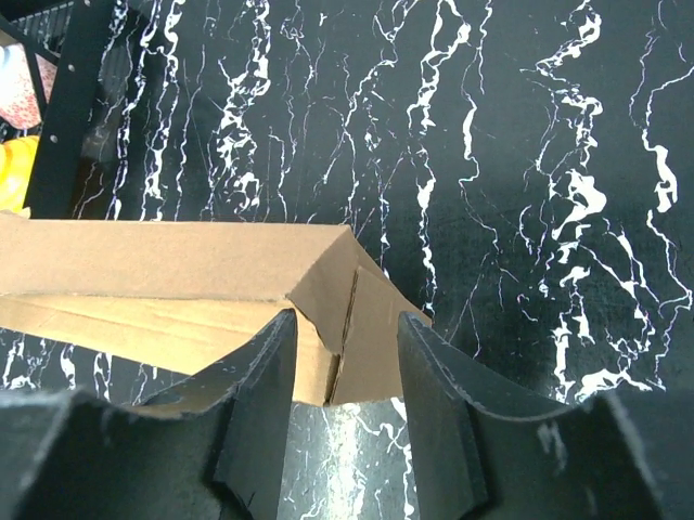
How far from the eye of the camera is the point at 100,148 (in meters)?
0.540

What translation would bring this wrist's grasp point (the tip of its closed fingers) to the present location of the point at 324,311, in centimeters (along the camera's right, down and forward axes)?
(-0.8, -0.2, 1.2)

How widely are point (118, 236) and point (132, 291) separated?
0.182ft

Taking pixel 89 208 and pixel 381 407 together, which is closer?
pixel 381 407

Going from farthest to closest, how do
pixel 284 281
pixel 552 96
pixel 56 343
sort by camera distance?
pixel 56 343 > pixel 552 96 > pixel 284 281

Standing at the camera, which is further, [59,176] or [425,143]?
[59,176]

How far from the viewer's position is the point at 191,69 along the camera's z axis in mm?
514

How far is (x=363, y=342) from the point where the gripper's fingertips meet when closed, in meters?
0.043

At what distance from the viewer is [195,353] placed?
0.215m

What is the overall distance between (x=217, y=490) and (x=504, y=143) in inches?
14.06

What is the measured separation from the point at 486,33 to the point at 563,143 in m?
0.133

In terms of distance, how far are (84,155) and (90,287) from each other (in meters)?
0.451

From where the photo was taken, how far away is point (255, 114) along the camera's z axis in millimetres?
462

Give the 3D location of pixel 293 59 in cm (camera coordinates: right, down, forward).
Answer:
(-6.4, -22.5, 46.1)

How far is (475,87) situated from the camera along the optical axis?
37.9cm

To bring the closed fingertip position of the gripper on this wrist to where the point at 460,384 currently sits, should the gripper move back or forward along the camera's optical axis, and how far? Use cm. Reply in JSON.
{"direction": "back", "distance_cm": 6.7}

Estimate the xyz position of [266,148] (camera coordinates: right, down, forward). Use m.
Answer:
(-0.090, -0.122, 0.445)

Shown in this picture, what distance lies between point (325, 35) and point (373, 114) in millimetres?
120

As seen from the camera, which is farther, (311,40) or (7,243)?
(311,40)

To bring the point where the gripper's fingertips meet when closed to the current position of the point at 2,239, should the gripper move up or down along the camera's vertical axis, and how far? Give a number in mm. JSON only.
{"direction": "up", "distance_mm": 34}

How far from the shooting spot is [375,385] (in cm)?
20.8

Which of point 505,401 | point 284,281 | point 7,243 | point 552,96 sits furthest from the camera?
point 552,96

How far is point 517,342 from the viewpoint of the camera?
0.319 meters

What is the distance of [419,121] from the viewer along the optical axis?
15.37 inches

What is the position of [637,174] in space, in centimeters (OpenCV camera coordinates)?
(21.5, -6.8, 31.6)

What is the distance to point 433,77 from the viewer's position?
1.298 feet

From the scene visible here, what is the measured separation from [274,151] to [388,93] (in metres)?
0.129
